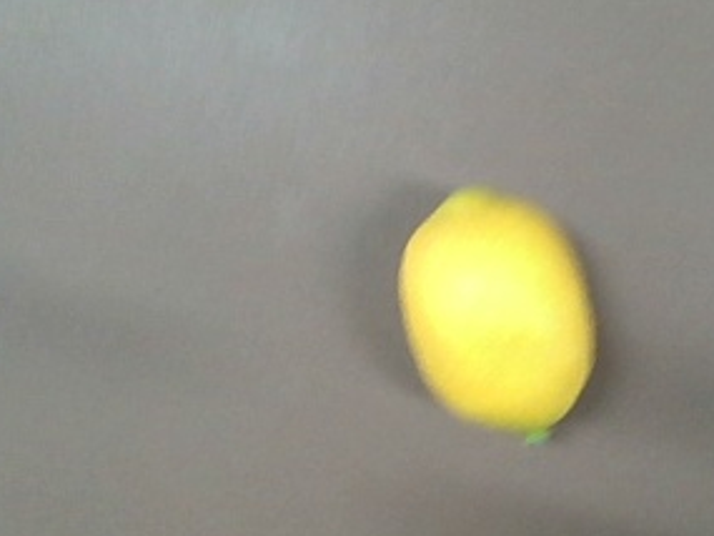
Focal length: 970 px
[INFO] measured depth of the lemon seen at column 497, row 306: 316 millimetres
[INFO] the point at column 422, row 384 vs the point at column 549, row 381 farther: the point at column 422, row 384
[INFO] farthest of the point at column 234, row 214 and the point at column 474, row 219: the point at column 234, row 214
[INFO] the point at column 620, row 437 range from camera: 367 millimetres
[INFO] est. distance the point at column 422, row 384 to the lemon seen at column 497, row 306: 72 millimetres
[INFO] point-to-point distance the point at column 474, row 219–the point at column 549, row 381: 60 millimetres
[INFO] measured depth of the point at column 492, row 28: 362 millimetres
